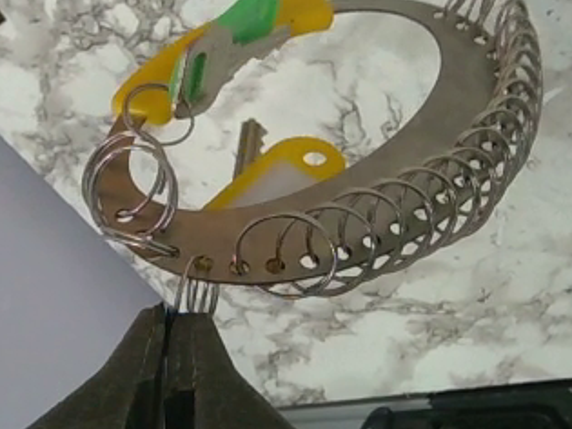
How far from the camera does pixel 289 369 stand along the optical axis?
68.7cm

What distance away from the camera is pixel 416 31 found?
35.7cm

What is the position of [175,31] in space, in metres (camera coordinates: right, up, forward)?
(-0.070, 0.115, 0.450)

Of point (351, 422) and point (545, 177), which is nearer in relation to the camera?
point (545, 177)

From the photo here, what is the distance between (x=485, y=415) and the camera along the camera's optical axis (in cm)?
53.8

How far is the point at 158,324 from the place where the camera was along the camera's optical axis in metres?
0.131

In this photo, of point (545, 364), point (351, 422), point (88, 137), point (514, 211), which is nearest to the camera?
point (514, 211)

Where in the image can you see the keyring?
(493, 144)

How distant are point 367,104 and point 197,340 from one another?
0.988 feet

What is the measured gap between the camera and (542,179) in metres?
0.376

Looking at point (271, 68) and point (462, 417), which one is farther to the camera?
point (462, 417)

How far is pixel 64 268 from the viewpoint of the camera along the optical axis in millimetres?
738

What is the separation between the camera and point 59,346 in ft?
2.344

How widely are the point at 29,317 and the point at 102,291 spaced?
8.2cm

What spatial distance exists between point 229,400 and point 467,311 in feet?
1.335

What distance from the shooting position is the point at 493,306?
1.515 ft

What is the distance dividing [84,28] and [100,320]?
35.0cm

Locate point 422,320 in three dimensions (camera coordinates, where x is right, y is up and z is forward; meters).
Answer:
(0.095, -0.075, 0.514)
